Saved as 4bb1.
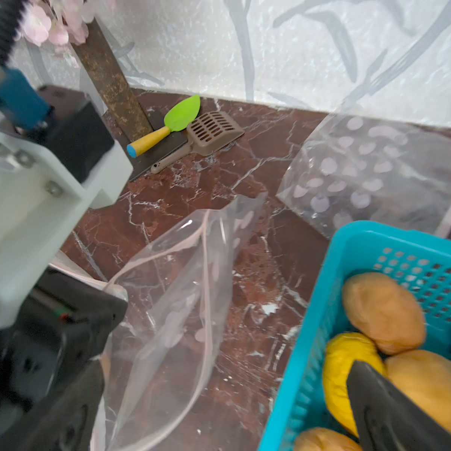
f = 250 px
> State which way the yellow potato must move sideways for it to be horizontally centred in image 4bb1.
left
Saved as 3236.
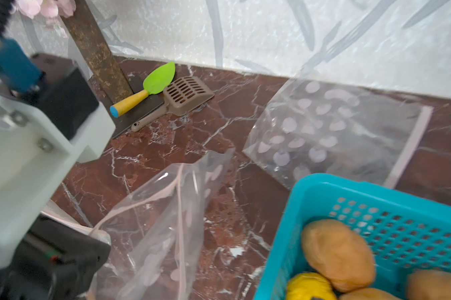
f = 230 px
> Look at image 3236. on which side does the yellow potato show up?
right
